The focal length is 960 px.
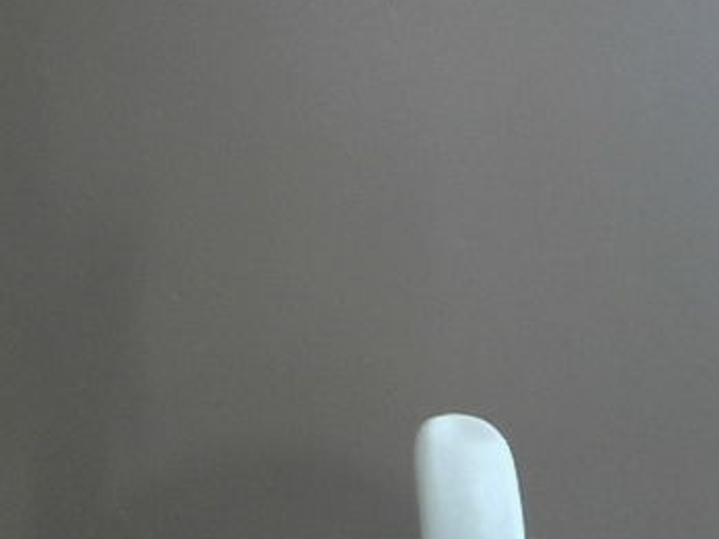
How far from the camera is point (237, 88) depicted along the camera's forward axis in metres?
0.29

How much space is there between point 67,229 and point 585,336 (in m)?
0.16

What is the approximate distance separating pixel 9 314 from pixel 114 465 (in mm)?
49

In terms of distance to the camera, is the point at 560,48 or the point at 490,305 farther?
the point at 560,48

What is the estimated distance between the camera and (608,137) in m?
0.33

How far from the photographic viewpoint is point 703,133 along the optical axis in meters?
0.34

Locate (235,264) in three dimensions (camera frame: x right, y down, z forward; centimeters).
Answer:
(-3.6, -0.2, 28.2)

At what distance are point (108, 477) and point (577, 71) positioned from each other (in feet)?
0.65

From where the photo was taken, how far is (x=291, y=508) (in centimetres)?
27.5

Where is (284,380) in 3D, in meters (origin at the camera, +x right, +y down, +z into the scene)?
(-0.021, 0.032, 0.281)

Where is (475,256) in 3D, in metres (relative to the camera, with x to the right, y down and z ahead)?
(0.037, -0.004, 0.304)

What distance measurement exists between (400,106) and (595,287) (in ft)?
0.28

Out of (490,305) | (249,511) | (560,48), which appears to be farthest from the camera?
(560,48)

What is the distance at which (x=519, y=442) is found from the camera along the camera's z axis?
29.7cm

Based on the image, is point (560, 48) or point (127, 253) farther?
point (560, 48)

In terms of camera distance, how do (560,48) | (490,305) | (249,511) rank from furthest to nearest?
(560,48), (490,305), (249,511)

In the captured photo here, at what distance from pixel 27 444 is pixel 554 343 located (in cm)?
15.7

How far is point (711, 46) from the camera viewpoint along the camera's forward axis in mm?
345

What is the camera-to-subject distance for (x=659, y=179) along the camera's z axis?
12.93 inches

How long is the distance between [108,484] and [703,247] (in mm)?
207

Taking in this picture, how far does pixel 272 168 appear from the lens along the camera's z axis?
290mm

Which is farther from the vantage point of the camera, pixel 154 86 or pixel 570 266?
pixel 570 266

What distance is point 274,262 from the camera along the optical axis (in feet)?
0.94
